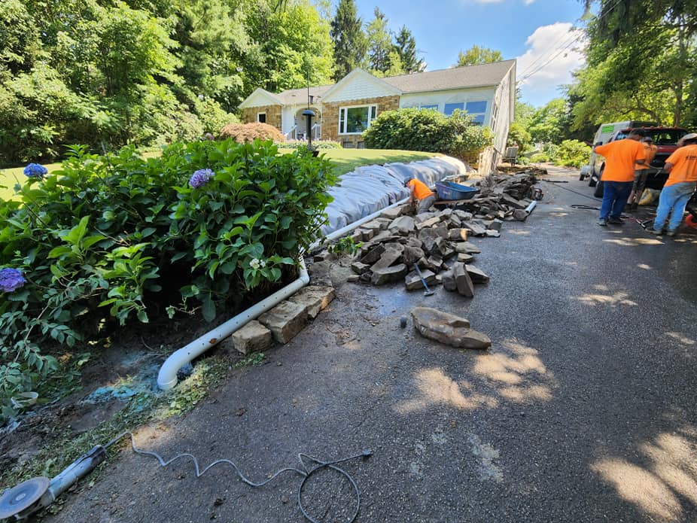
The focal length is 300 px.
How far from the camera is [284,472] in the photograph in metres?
1.67

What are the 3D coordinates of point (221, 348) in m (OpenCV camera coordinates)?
(-1.10, 0.76, 2.63)

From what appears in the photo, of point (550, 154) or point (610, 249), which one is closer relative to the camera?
point (610, 249)

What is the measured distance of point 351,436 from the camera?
1.88 meters

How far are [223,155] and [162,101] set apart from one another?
18.6m

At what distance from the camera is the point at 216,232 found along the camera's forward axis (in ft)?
8.35

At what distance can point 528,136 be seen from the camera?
29.9 metres

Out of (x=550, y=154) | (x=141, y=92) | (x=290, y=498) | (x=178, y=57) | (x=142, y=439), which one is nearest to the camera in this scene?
(x=290, y=498)

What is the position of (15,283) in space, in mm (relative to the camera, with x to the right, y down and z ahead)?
(-2094, 135, 1898)

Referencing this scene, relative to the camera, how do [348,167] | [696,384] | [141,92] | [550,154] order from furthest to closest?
[550,154]
[141,92]
[348,167]
[696,384]

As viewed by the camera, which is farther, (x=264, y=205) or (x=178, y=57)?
(x=178, y=57)

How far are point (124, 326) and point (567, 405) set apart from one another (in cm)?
360

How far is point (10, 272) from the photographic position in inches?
75.3

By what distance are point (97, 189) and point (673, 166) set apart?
8959mm

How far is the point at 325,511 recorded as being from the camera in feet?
4.89

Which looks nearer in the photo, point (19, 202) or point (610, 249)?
point (19, 202)

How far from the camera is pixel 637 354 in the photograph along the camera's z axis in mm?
2598

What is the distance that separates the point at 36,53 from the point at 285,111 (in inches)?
573

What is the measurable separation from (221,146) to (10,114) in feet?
54.8

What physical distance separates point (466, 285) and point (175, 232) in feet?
9.88

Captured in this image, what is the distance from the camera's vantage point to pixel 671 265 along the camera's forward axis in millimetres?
4489

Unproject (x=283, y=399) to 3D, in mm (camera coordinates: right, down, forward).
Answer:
(-466, 982, 2161)

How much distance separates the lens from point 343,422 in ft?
6.48
